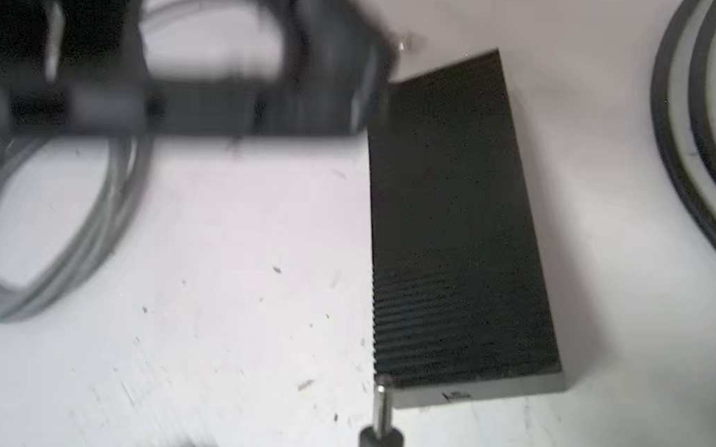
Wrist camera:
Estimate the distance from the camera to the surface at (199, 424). 0.224 m
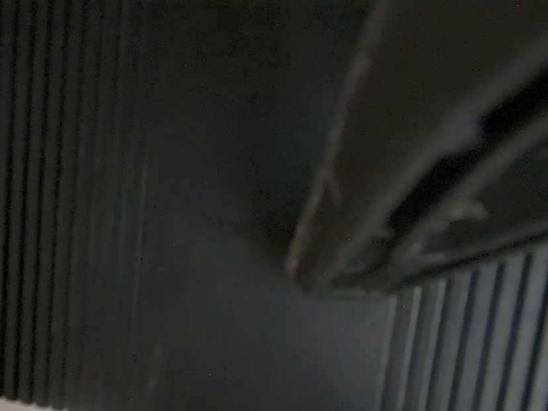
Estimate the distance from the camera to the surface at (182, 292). 0.069 m
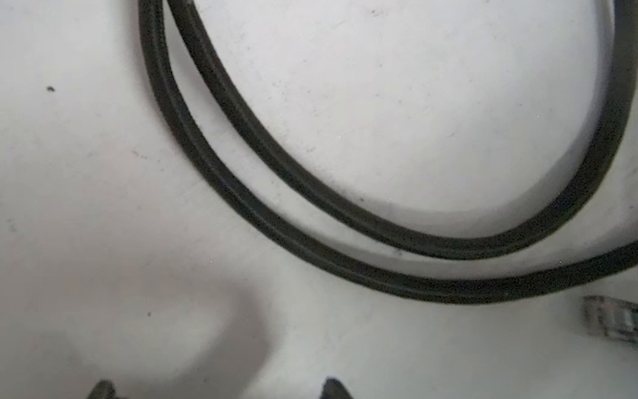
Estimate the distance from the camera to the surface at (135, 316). 0.100 m
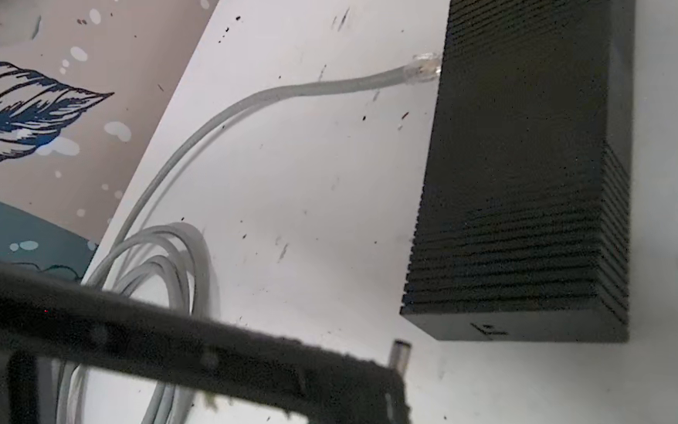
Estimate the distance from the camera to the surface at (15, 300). 0.062 m
